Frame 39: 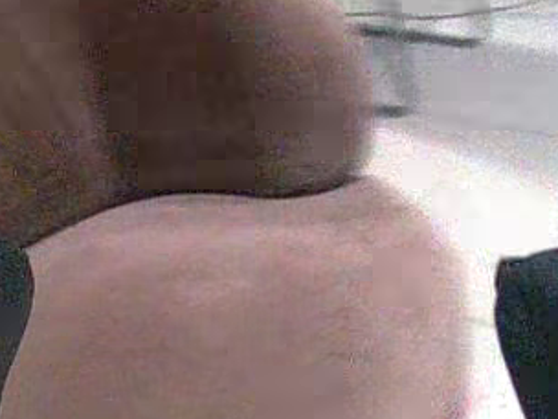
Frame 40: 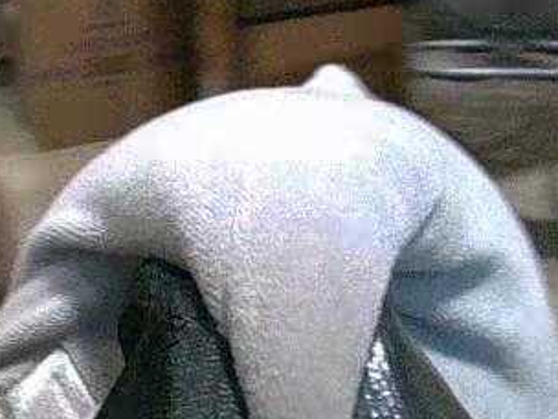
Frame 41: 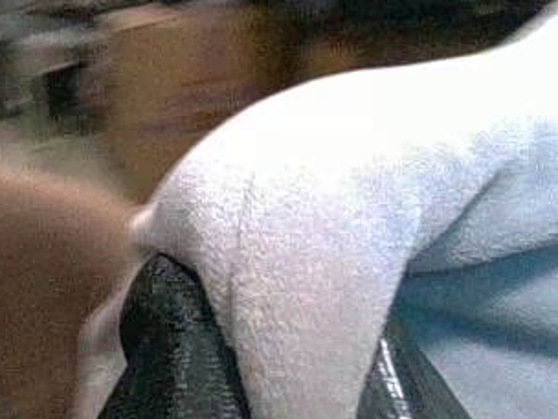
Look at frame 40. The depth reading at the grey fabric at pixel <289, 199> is 2.8 in.
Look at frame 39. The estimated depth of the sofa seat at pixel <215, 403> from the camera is 24.0 in.
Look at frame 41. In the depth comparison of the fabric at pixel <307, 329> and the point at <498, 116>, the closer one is the fabric at pixel <307, 329>.
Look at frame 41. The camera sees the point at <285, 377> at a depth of 2.5 in.
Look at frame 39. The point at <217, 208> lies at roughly 34.4 in from the camera.
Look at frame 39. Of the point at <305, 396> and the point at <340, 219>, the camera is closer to the point at <305, 396>.
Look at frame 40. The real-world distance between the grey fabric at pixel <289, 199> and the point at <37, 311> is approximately 2.4 in.
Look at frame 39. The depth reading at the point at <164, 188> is 35.9 in.
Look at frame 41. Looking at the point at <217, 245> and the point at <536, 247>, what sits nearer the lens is the point at <217, 245>.
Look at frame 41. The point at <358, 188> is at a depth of 2.9 in.
